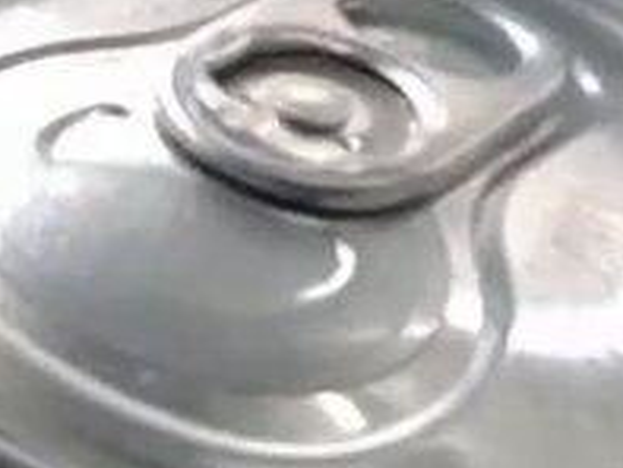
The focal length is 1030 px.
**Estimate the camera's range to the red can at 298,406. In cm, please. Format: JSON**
{"answer_cm": 7.2}

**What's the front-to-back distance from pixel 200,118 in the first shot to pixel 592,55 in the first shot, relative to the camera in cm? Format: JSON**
{"answer_cm": 2.1}

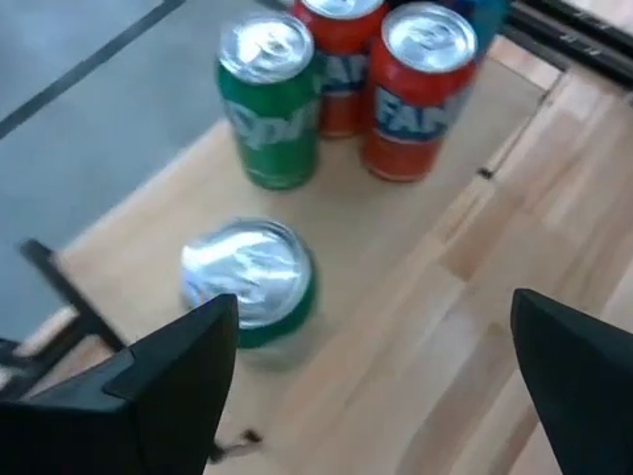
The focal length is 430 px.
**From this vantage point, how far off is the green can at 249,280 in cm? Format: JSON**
{"answer_cm": 20.0}

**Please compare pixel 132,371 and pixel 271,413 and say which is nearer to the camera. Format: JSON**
{"answer": "pixel 132,371"}

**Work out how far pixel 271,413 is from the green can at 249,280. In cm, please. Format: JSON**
{"answer_cm": 26.6}

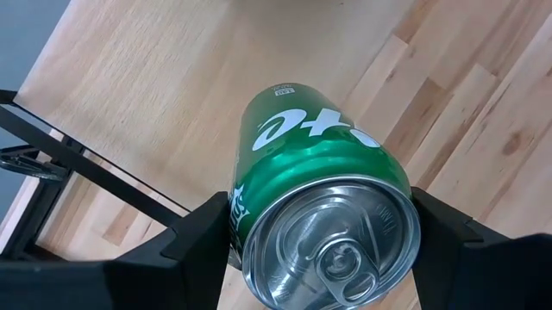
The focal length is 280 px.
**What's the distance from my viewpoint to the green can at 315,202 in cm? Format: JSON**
{"answer_cm": 7.3}

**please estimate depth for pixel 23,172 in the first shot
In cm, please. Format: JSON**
{"answer_cm": 8.0}

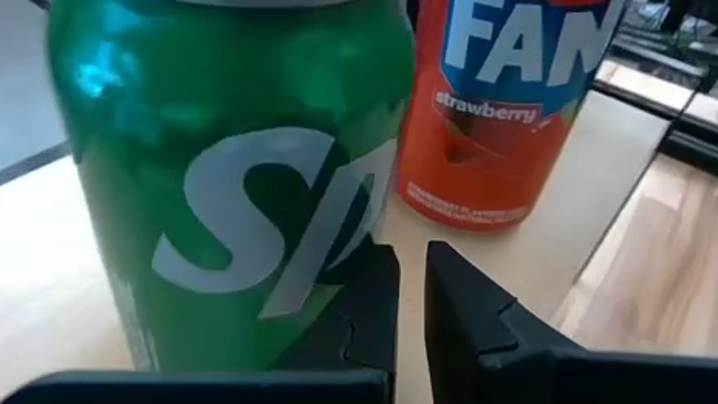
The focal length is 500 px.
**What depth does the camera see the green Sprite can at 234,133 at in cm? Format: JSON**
{"answer_cm": 7.5}

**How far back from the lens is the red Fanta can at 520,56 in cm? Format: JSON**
{"answer_cm": 14.8}

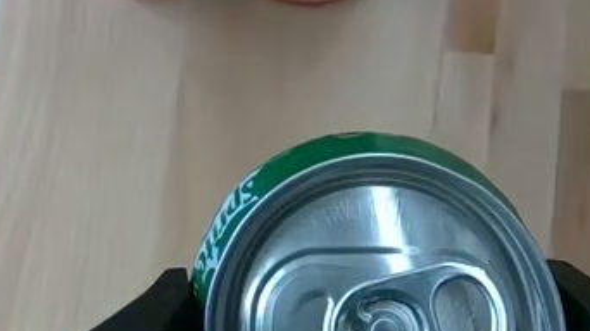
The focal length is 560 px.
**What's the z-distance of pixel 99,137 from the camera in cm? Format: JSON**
{"answer_cm": 23.2}

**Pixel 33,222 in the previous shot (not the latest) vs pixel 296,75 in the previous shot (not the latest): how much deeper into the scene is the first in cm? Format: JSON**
{"answer_cm": 10.9}

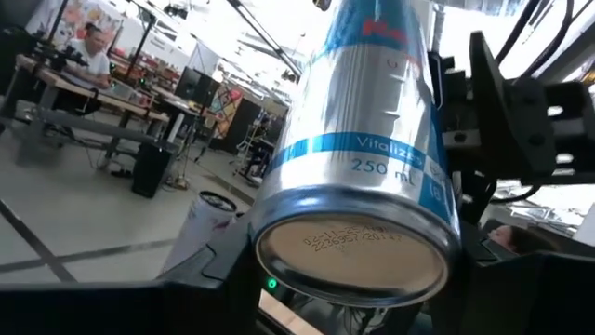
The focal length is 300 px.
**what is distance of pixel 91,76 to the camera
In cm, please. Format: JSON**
{"answer_cm": 296.2}

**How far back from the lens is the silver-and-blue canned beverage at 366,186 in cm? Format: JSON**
{"answer_cm": 6.3}

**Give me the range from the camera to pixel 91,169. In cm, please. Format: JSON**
{"answer_cm": 319.3}

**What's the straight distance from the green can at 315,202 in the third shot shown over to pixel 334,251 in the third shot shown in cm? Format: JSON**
{"answer_cm": 1.4}

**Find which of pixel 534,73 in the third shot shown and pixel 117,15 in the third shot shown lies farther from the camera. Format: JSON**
{"answer": "pixel 534,73 in the third shot shown"}

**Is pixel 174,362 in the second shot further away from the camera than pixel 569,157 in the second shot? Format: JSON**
{"answer": false}

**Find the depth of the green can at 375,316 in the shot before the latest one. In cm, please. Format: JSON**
{"answer_cm": 7.9}

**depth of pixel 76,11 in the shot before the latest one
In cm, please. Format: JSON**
{"answer_cm": 24.0}

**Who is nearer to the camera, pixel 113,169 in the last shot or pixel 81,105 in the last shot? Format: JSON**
{"answer": "pixel 81,105 in the last shot"}

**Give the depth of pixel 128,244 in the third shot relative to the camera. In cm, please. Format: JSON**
{"answer_cm": 36.4}

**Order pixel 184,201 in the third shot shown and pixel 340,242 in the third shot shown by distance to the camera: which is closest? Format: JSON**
{"answer": "pixel 340,242 in the third shot shown"}

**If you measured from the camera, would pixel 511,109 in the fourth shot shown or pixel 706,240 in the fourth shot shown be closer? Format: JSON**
{"answer": "pixel 511,109 in the fourth shot shown"}

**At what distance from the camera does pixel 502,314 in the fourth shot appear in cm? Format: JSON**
{"answer_cm": 7.2}

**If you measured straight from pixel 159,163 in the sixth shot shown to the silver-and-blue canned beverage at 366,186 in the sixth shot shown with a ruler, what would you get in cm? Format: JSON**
{"answer_cm": 350.4}

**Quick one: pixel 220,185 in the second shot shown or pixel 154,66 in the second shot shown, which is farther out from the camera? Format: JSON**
{"answer": "pixel 154,66 in the second shot shown"}

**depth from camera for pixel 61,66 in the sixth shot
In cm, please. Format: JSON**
{"answer_cm": 279.3}

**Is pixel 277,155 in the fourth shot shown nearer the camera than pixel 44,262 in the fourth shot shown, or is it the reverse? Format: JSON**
{"answer": "pixel 277,155 in the fourth shot shown"}

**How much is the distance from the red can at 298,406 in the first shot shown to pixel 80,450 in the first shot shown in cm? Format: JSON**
{"answer_cm": 1.6}

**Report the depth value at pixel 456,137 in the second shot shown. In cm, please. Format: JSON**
{"answer_cm": 36.8}

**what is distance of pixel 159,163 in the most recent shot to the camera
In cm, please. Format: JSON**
{"answer_cm": 322.2}

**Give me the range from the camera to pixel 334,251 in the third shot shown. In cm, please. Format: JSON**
{"answer_cm": 7.4}

